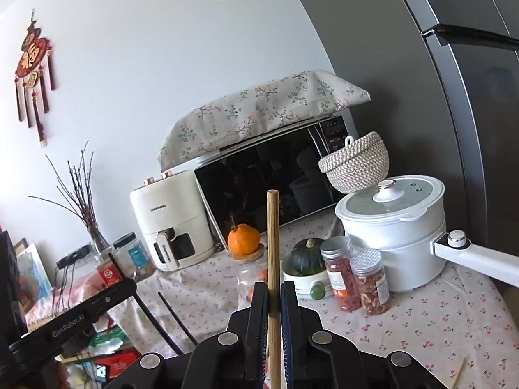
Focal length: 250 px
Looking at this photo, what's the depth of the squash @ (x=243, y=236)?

584 mm

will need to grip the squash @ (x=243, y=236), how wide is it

76 mm

